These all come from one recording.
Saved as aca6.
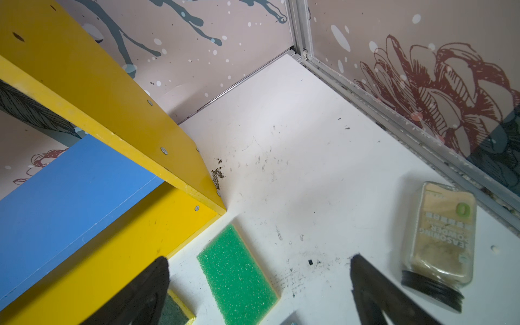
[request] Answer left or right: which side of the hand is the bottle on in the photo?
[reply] right
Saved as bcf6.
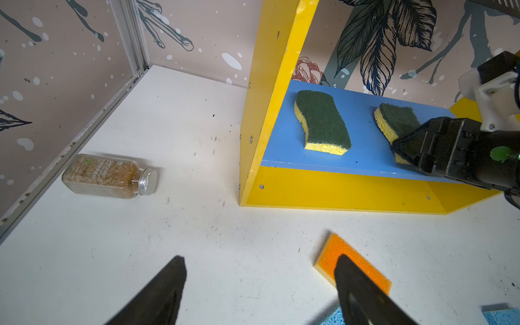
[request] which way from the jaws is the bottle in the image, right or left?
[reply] left
